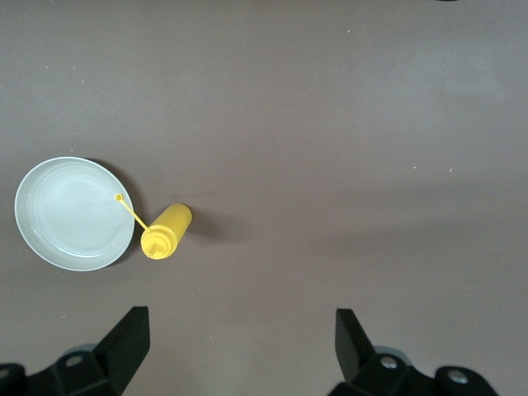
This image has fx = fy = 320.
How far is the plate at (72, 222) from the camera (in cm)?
56.1
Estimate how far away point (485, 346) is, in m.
0.630
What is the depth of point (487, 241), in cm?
58.2
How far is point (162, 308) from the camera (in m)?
0.599
